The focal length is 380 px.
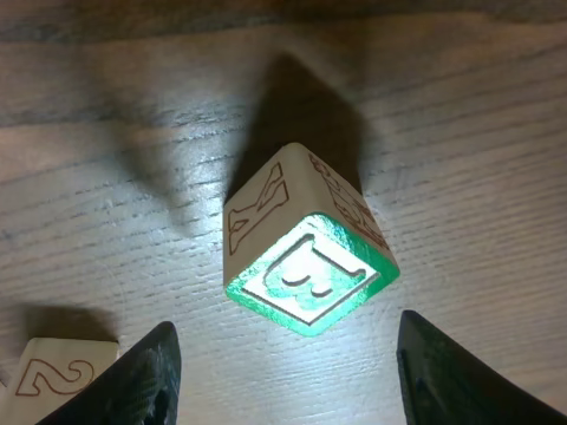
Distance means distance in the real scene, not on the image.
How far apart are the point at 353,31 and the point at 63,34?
6.1 centimetres

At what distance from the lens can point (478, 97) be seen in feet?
0.318

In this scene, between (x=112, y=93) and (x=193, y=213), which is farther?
(x=193, y=213)

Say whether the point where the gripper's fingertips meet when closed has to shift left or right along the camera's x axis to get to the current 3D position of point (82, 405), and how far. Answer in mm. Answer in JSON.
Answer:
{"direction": "left", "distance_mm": 31}

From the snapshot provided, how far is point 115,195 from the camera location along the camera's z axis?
10.1cm

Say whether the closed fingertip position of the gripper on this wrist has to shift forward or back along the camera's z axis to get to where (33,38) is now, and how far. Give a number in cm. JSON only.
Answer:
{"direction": "back", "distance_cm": 1.8}

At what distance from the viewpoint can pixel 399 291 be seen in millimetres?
138

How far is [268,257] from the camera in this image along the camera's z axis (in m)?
0.082

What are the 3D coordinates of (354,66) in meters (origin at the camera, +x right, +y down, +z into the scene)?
(0.017, -0.034, 0.089)

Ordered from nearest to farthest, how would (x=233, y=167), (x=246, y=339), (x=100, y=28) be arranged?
(x=100, y=28)
(x=233, y=167)
(x=246, y=339)

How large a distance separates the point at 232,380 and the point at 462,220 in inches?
4.35

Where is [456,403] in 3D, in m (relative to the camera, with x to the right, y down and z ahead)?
(0.030, 0.033, 0.065)

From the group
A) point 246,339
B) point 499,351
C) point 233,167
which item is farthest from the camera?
point 499,351

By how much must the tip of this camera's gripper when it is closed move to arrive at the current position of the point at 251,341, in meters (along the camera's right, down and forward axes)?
(-0.011, 0.015, 0.050)

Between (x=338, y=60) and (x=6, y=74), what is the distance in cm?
7.2

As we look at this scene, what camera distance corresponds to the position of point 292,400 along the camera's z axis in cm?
17.6

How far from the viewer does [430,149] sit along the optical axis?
4.12 inches

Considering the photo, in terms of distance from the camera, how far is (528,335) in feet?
0.548

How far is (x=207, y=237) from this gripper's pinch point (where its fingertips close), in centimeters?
3.9

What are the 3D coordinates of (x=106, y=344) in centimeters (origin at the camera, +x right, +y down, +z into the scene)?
(-6.3, 4.7, 13.5)

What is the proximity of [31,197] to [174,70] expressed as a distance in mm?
52

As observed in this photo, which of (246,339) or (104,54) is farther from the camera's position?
(246,339)

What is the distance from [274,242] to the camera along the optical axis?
80 millimetres

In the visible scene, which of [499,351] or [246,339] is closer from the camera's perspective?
[246,339]

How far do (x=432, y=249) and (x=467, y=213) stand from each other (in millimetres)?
16

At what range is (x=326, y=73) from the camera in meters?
0.089

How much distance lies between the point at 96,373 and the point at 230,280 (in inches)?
2.92
